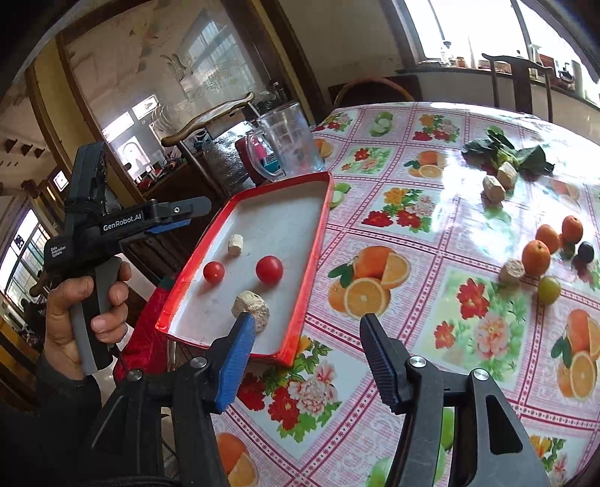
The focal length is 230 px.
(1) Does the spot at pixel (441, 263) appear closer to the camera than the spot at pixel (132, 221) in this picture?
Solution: nope
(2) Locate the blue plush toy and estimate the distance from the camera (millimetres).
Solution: There isn't a blue plush toy in this view.
